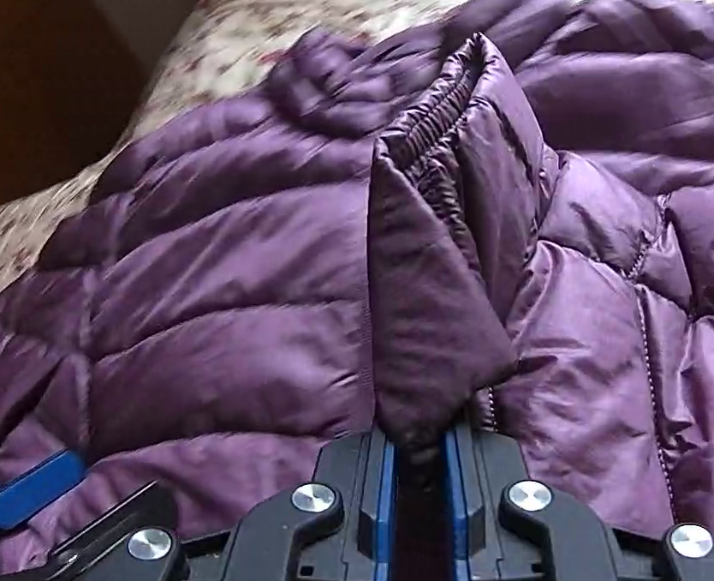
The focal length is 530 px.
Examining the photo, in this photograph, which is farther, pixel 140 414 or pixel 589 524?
pixel 140 414

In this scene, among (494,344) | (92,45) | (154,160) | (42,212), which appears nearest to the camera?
(494,344)

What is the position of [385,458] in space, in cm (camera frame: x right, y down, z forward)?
(0.5, 3.0, 9.0)

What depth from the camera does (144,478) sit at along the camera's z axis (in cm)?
16.9

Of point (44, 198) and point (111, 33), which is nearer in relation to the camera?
point (44, 198)

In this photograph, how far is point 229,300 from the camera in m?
0.212

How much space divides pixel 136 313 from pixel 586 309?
0.195 meters

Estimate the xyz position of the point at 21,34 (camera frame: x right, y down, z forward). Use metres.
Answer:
(-0.987, -0.708, 1.155)

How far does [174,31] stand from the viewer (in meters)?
1.436

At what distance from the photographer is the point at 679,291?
13.1 cm

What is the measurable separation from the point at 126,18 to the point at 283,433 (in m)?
1.744

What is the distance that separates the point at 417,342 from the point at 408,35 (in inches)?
8.82

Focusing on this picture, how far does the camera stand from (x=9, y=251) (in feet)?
1.405

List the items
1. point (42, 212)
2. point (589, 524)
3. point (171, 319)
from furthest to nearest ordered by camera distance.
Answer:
1. point (42, 212)
2. point (171, 319)
3. point (589, 524)

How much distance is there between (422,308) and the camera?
0.102 metres

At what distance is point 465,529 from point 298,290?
0.136 meters

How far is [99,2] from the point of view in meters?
1.367

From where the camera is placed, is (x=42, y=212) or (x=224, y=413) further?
(x=42, y=212)

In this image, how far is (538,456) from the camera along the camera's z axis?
109mm

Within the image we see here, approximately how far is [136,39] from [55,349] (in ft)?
5.380

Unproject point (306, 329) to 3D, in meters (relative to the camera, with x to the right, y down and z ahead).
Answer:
(-0.018, 0.014, 0.186)

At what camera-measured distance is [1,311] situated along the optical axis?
11.65 inches
